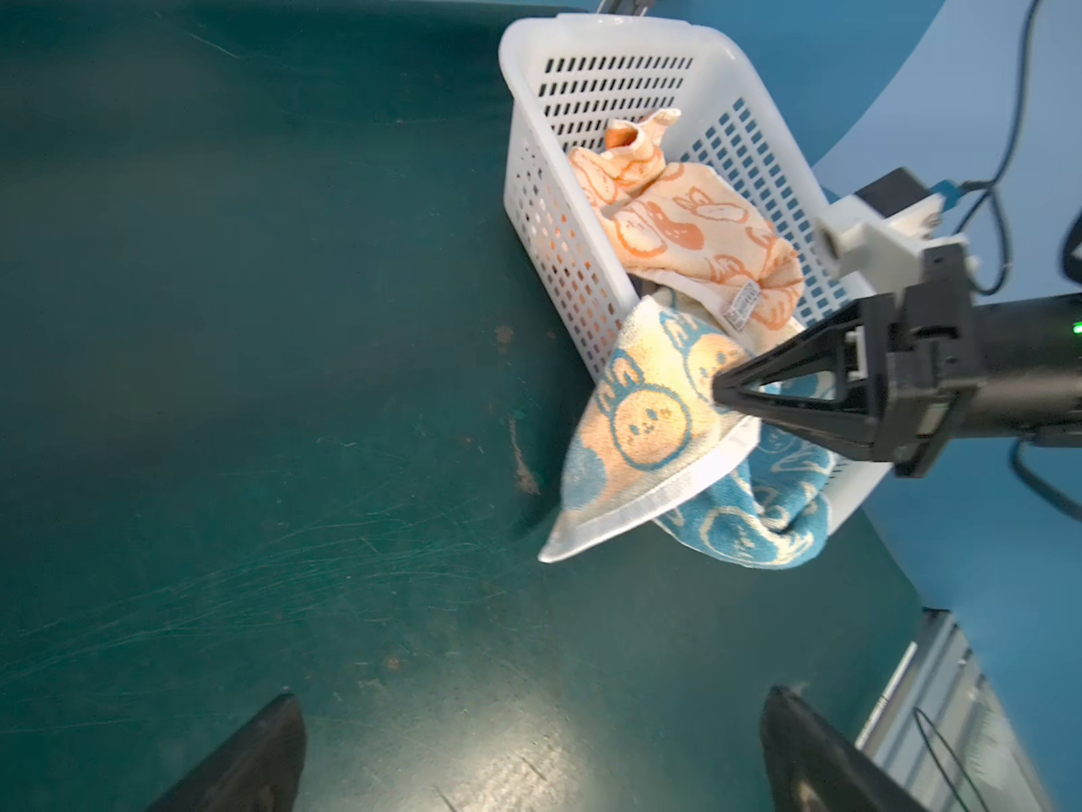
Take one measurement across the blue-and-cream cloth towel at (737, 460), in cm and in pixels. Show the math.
Physical size: about 16.0 cm
Edge pixels: (582, 418), (825, 484)
Size in the image = sqrt((825 - 582)^2 + (484 - 418)^2) = 252 px
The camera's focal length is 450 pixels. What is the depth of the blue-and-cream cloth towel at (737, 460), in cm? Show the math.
Depth = focal length * physical size / size in the image = 450 * 16.0 / 252 = 28.6 cm
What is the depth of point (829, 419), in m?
0.215
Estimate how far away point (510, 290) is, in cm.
34.3
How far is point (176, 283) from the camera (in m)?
0.251
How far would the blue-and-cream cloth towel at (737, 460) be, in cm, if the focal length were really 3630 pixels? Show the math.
Depth = focal length * physical size / size in the image = 3630 * 16.0 / 252 = 230.5 cm
